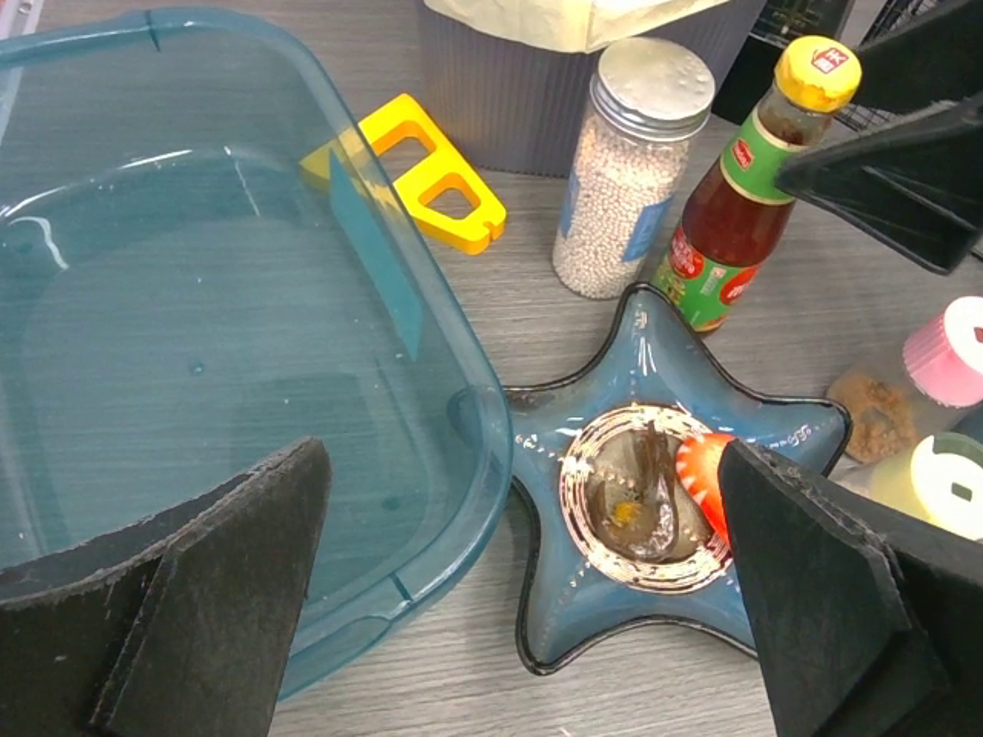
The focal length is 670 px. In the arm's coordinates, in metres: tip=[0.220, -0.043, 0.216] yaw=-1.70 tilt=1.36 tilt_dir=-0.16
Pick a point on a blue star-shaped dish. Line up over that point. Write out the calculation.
Blue star-shaped dish: at (653, 380)
Where the gripper would land: (482, 602)
Offset right in the picture ≈ 0.093 m
Offset up in the picture ≈ 0.121 m
Picture right, in the arm's axes = (cos(yaw), sin(yaw)) = (cos(-1.70), sin(-1.70)) = (-0.129, -0.992)
Picture up, in the arm's axes = (-sin(yaw), cos(yaw)) = (0.992, -0.129)
Move = offset right × picture right + offset up × picture up = 0.093 × (-0.129, -0.992) + 0.121 × (0.992, -0.129) = (0.108, -0.108) m
New position = tip + move = (0.220, -0.043) + (0.108, -0.108) = (0.328, -0.151) m
Distance to move = √(0.108² + (-0.108)²) = 0.153 m
Already lined up (within 0.02 m)? 0.153 ≥ 0.02, so no
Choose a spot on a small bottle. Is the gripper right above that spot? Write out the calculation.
Small bottle: at (919, 387)
Where the gripper would land: (482, 602)
Offset right in the picture ≈ 0.217 m
Offset up in the picture ≈ 0.097 m
Picture right, in the arm's axes = (cos(yaw), sin(yaw)) = (cos(-1.70), sin(-1.70)) = (-0.129, -0.992)
Picture up, in the arm's axes = (-sin(yaw), cos(yaw)) = (0.992, -0.129)
Move = offset right × picture right + offset up × picture up = 0.217 × (-0.129, -0.992) + 0.097 × (0.992, -0.129) = (0.068, -0.228) m
New position = tip + move = (0.220, -0.043) + (0.068, -0.228) = (0.288, -0.271) m
Distance to move = √(0.068² + (-0.228)²) = 0.238 m
Lined up (within 0.02 m)? 0.238 ≥ 0.02, so no
